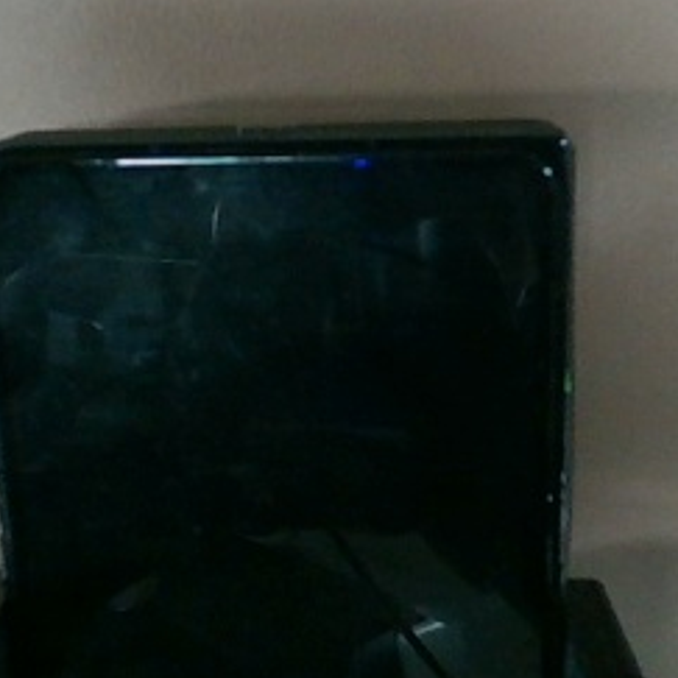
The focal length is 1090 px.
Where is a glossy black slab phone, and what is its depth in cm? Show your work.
Location: (277, 347)
Edge pixels: (1, 493), (562, 493)
Size in pixels = 562 - 1 = 561 px
True size ~ 6.8 cm
Distance from the camera = focal length * true size / size in pixels = 1090 * 6.8 / 561 = 13.2 cm
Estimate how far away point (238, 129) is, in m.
0.13
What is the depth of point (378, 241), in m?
0.12
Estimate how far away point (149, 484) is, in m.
0.13
